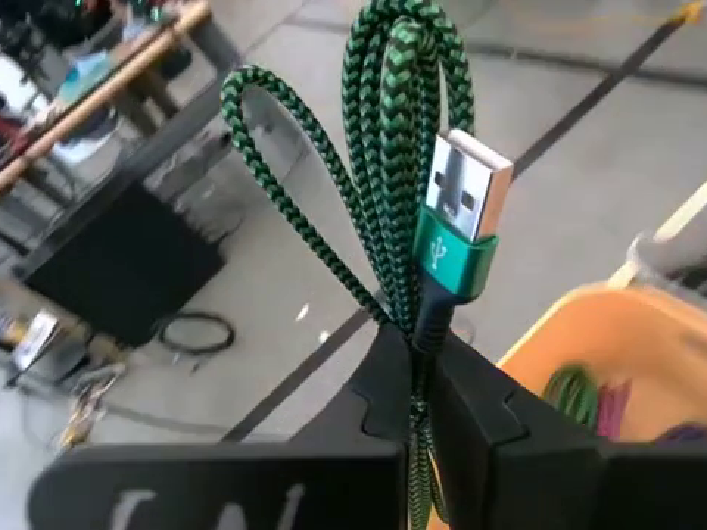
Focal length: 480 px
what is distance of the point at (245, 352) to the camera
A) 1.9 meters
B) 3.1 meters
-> A) 1.9 meters
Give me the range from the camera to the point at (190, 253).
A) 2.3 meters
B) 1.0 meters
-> A) 2.3 meters
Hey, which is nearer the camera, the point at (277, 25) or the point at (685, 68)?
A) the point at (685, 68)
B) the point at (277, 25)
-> A) the point at (685, 68)
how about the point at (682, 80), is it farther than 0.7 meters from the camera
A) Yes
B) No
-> A) Yes
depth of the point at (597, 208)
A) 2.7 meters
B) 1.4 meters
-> B) 1.4 meters
